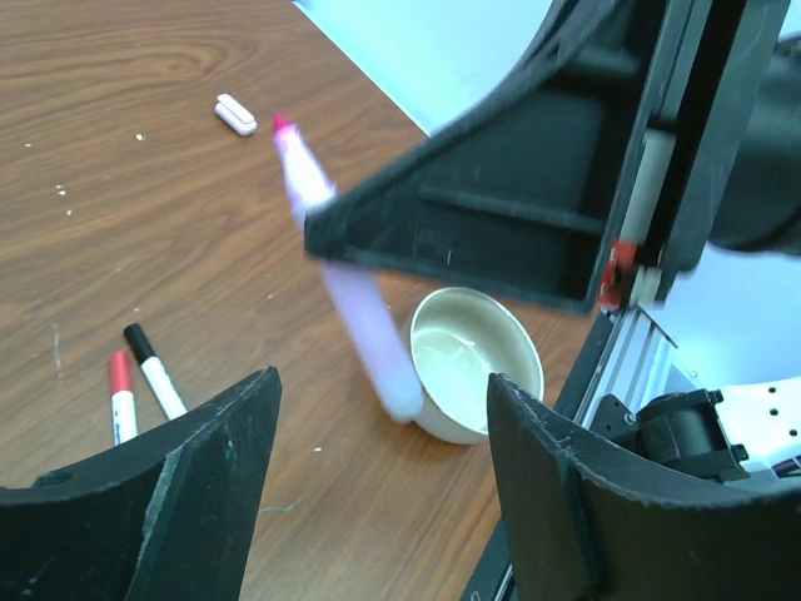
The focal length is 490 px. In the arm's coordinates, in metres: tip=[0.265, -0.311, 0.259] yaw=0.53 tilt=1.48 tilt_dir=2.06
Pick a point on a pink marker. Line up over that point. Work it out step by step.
Pink marker: at (354, 291)
Where the gripper would land: (228, 533)
Offset right in the image ≈ -0.014 m (measured parallel to the ground, though from here the point appears right of the landing spot)
Offset up in the image ≈ 0.024 m
Image right, in the arm's axes = (cos(yaw), sin(yaw)) = (cos(0.53), sin(0.53)) = (0.863, 0.506)
Image up, in the arm's axes = (-sin(yaw), cos(yaw)) = (-0.506, 0.863)
Move = offset right × image right + offset up × image up = -0.014 × (0.863, 0.506) + 0.024 × (-0.506, 0.863) = (-0.024, 0.014) m
Goal = tip + move = (0.265, -0.311) + (-0.024, 0.014) = (0.241, -0.297) m
Distance to move = √((-0.024)² + 0.014²) = 0.028 m
Already lined up (within 0.02 m)? 0.028 ≥ 0.02, so no
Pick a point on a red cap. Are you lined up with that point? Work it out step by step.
Red cap: at (118, 363)
Where the gripper would land: (228, 533)
Offset right in the image ≈ -0.098 m
Offset up in the image ≈ 0.097 m
Image right, in the arm's axes = (cos(yaw), sin(yaw)) = (cos(0.53), sin(0.53)) = (0.863, 0.506)
Image up, in the arm's axes = (-sin(yaw), cos(yaw)) = (-0.506, 0.863)
Move = offset right × image right + offset up × image up = -0.098 × (0.863, 0.506) + 0.097 × (-0.506, 0.863) = (-0.134, 0.034) m
Goal = tip + move = (0.265, -0.311) + (-0.134, 0.034) = (0.131, -0.277) m
Distance to move = √((-0.134)² + 0.034²) = 0.138 m
Lined up (within 0.02 m)? 0.138 ≥ 0.02, so no
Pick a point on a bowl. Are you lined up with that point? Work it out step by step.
Bowl: at (463, 337)
Where the gripper would land: (228, 533)
Offset right in the image ≈ 0.192 m
Offset up in the image ≈ 0.201 m
Image right, in the arm's axes = (cos(yaw), sin(yaw)) = (cos(0.53), sin(0.53)) = (0.863, 0.506)
Image up, in the arm's axes = (-sin(yaw), cos(yaw)) = (-0.506, 0.863)
Move = offset right × image right + offset up × image up = 0.192 × (0.863, 0.506) + 0.201 × (-0.506, 0.863) = (0.064, 0.271) m
Goal = tip + move = (0.265, -0.311) + (0.064, 0.271) = (0.329, -0.040) m
Distance to move = √(0.064² + 0.271²) = 0.278 m
Lined up (within 0.02 m)? 0.278 ≥ 0.02, so no
